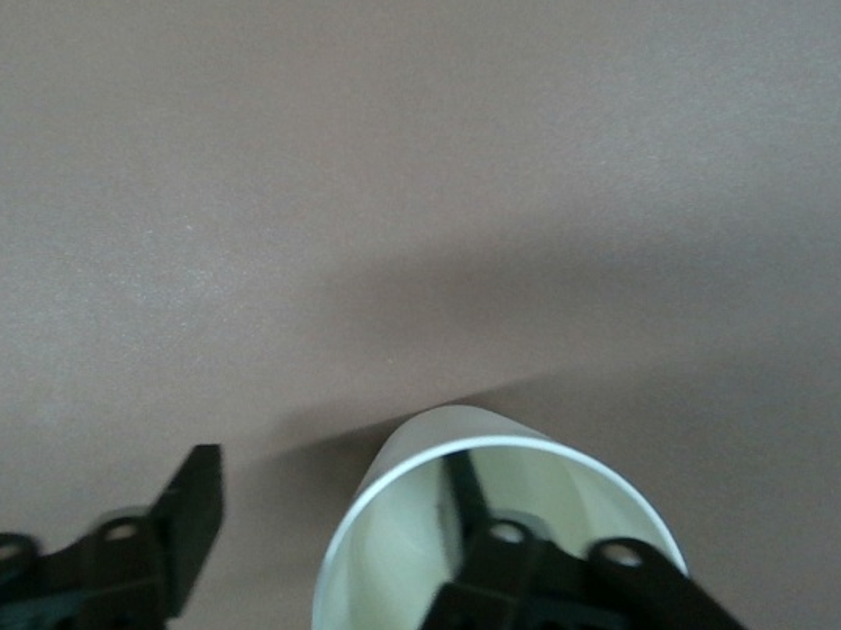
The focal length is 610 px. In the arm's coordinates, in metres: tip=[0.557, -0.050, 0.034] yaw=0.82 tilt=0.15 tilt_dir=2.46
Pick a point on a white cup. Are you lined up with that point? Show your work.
White cup: pixel (385, 566)
Spot straight below the gripper: (338, 459)
Error right in the picture: about 0.015 m
Error up in the picture: about -0.028 m
Picture right, in the arm's axes = (cos(yaw), sin(yaw)) = (cos(0.82), sin(0.82)) = (0.682, 0.731)
Picture up, in the arm's axes = (-sin(yaw), cos(yaw)) = (-0.731, 0.682)
Move = error right * picture right + error up * picture up = 0.015 * (0.682, 0.731) + (-0.028) * (-0.731, 0.682) = (0.031, -0.008) m
New position = tip + move = (0.557, -0.050) + (0.031, -0.008) = (0.588, -0.058) m
Distance to move = sqrt(0.031^2 + (-0.008)^2) = 0.032 m
Lined up (within 0.02 m)? 0.032 >= 0.02, so no
